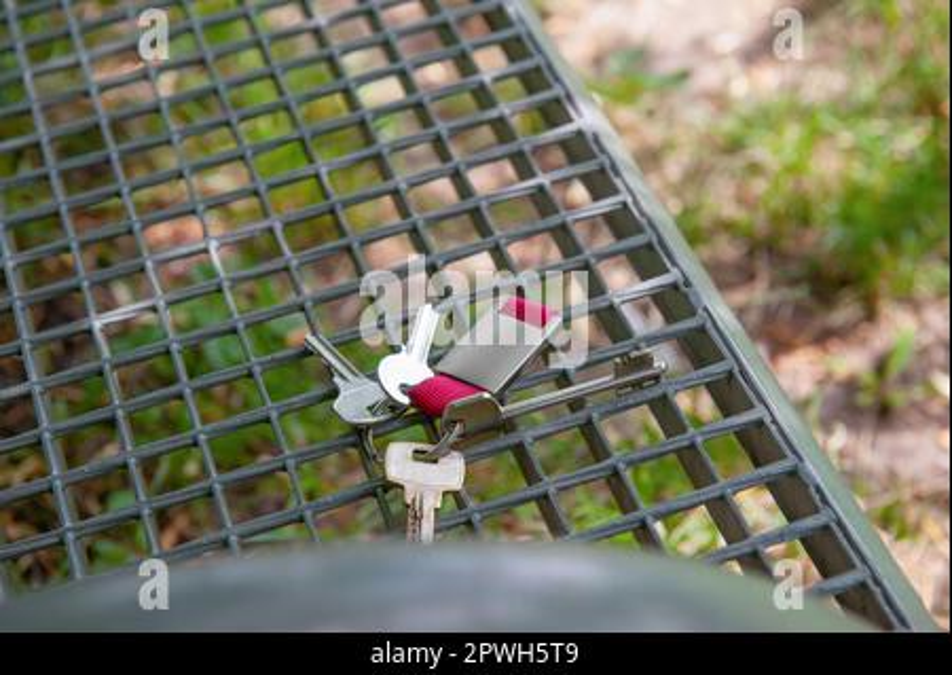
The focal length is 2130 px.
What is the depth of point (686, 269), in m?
0.748
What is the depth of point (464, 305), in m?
0.735
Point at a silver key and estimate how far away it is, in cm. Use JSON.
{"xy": [493, 413], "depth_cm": 69.0}
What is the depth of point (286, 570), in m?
0.462
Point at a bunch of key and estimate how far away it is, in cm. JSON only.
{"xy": [458, 394], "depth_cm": 69.2}
